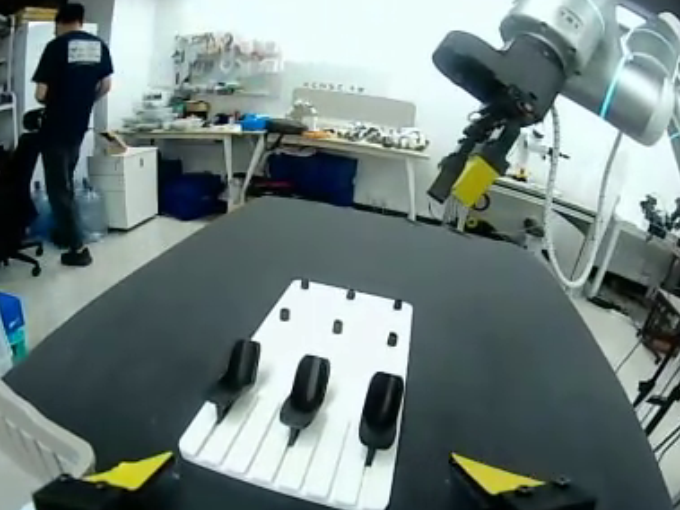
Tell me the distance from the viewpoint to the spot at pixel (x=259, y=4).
About 295 cm.

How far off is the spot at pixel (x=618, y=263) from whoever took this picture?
Depth: 295 cm.

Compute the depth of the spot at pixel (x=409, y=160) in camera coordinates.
The depth is 279 cm.

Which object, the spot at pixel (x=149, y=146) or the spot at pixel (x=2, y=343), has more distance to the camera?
The spot at pixel (x=149, y=146), I'd say.

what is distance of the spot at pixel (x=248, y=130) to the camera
279 cm from the camera.

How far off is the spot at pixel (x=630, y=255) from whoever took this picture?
It's 288 cm away.

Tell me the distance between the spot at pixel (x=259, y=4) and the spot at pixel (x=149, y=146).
About 173 cm, straight-line.

